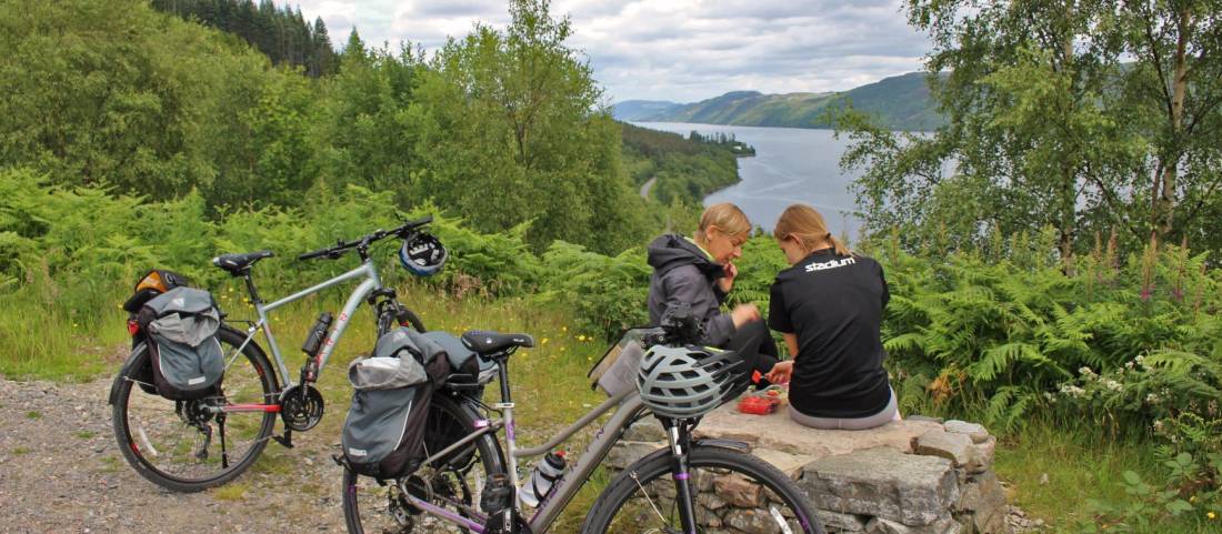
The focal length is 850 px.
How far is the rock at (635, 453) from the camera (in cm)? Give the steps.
Edges: (612, 470), (665, 441)
Real size ≈ 31.6 cm
Apparent size = √((665 − 612)² + (470 − 441)²) = 60 px
Depth = focal length × real size ÷ apparent size = 850 × 31.6 ÷ 60 = 447.7 cm
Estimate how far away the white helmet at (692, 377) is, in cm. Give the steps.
Edges: (637, 379), (748, 383)
Real size ≈ 34.8 cm
Apparent size = √((748 − 637)² + (383 − 379)²) = 111 px
Depth = focal length × real size ÷ apparent size = 850 × 34.8 ÷ 111 = 266.5 cm
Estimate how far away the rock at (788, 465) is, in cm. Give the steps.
Edges: (753, 449), (816, 460)
Real size ≈ 28.8 cm
Apparent size = √((816 − 753)² + (460 − 449)²) = 64 px
Depth = focal length × real size ÷ apparent size = 850 × 28.8 ÷ 64 = 382.5 cm
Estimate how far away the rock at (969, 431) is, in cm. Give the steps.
Edges: (945, 420), (990, 439)
Real size ≈ 25.2 cm
Apparent size = √((990 − 945)² + (439 − 420)²) = 49 px
Depth = focal length × real size ÷ apparent size = 850 × 25.2 ÷ 49 = 437.1 cm
